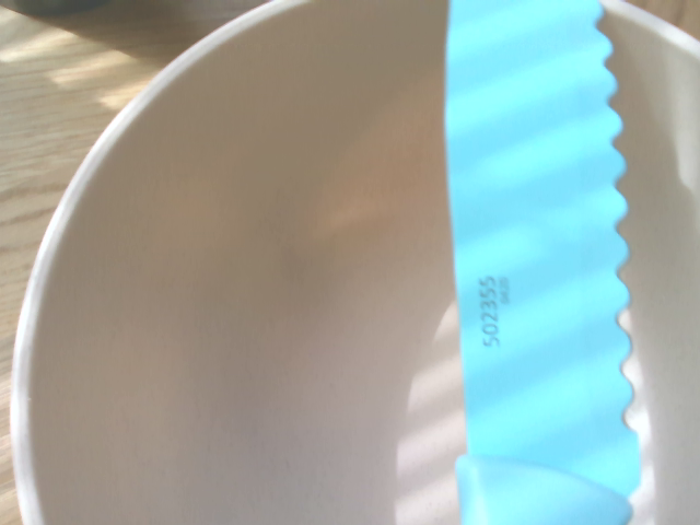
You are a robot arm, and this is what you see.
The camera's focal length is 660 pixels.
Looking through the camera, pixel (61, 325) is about 153 mm away.
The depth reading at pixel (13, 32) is 254 mm.
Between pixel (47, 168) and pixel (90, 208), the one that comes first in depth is pixel (90, 208).
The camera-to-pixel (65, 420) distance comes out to 152 mm.
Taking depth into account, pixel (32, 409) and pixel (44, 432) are 6 mm apart.
